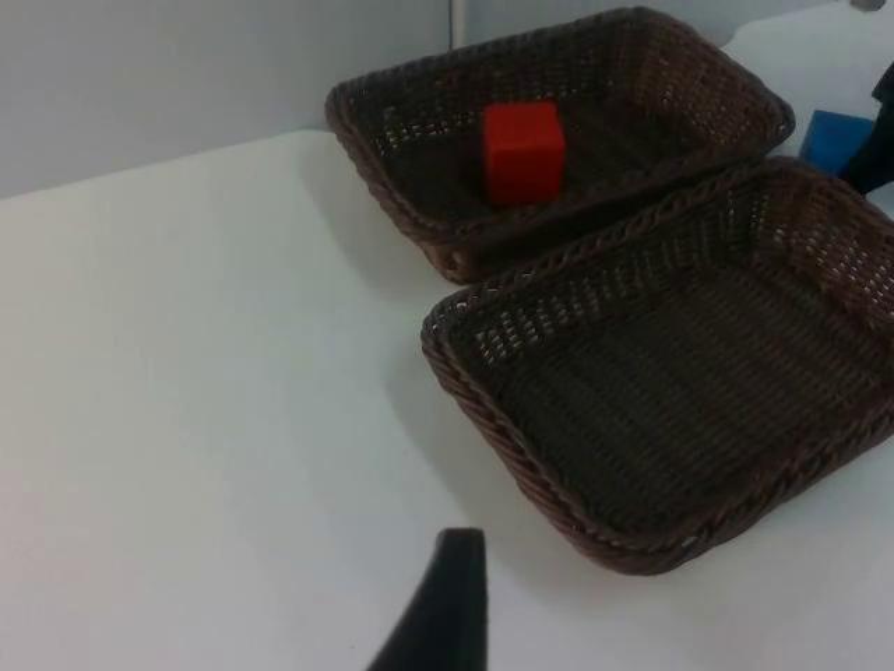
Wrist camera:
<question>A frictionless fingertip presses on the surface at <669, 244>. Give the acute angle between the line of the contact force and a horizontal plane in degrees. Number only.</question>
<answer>17</answer>
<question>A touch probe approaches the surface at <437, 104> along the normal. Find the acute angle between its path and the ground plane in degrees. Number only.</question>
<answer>13</answer>
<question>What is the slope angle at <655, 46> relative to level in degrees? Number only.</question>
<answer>58</answer>
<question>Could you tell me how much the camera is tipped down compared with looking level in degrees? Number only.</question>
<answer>48</answer>
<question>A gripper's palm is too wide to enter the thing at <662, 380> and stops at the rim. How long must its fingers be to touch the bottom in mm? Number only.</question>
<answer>51</answer>
